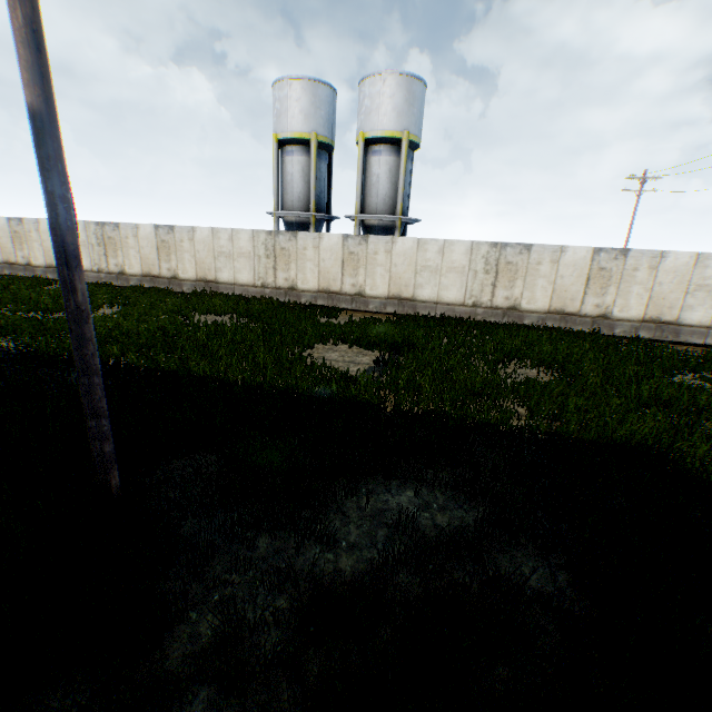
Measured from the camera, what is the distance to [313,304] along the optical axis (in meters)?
18.3

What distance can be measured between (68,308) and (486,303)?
52.5 feet

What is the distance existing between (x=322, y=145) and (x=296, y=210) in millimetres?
4355

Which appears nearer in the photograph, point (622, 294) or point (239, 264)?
point (622, 294)

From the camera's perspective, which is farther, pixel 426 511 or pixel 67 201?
pixel 426 511

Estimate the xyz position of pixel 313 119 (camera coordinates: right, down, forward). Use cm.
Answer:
(-265, -1462, 2202)

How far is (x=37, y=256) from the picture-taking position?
22.7 metres

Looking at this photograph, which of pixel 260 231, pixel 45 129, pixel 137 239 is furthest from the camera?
pixel 137 239

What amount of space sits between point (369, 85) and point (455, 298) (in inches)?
551

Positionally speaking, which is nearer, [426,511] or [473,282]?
[426,511]

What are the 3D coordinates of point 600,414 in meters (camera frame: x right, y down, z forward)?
(5.02, 1.20, 7.32)

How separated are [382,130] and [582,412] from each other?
19.9m

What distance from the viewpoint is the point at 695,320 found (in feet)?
48.4

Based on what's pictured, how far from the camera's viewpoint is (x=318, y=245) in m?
17.9

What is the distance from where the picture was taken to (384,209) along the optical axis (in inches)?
885

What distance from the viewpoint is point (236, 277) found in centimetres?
1955

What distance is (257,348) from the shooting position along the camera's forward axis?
33.6 feet

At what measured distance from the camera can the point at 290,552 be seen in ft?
13.1

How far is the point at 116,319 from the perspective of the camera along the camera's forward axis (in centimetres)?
1202

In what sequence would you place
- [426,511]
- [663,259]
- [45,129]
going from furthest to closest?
[663,259], [426,511], [45,129]

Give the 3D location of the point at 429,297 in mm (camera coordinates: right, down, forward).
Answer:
(3578, -2825, 17219)

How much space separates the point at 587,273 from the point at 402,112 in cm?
1383

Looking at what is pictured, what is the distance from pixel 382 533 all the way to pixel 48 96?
18.0 feet
